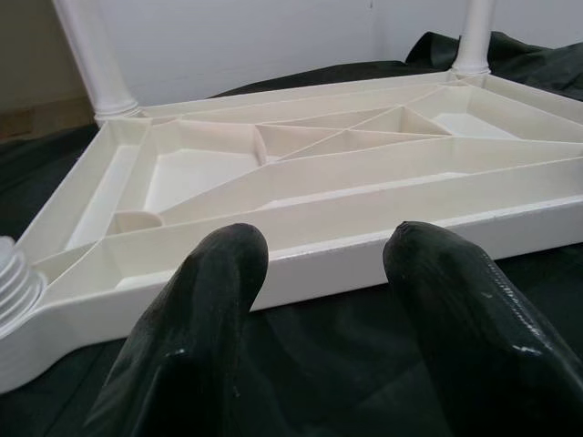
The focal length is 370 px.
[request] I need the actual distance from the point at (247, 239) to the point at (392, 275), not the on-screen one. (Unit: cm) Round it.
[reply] About 4 cm
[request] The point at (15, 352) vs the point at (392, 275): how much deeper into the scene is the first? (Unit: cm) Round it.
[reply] About 5 cm
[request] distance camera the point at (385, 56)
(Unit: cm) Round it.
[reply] About 65 cm
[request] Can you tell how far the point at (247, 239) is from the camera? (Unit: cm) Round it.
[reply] About 9 cm
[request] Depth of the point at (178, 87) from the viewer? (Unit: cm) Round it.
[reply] About 54 cm
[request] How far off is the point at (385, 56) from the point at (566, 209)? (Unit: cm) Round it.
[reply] About 54 cm
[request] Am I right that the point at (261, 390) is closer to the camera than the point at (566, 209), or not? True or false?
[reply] True
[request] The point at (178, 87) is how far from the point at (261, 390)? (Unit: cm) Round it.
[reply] About 49 cm
